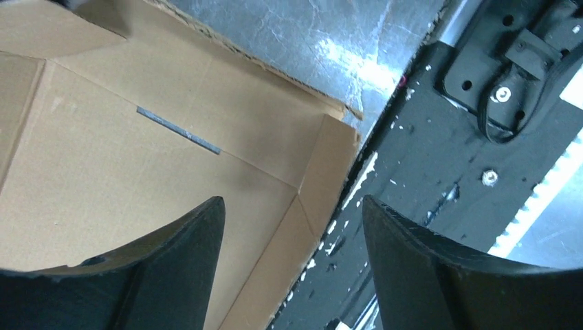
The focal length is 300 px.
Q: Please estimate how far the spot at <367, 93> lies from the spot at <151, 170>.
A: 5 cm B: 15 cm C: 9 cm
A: B
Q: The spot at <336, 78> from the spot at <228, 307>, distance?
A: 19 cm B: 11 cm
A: A
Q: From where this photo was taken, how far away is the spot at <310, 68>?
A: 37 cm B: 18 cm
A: B
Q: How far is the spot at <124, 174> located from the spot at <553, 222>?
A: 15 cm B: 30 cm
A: B
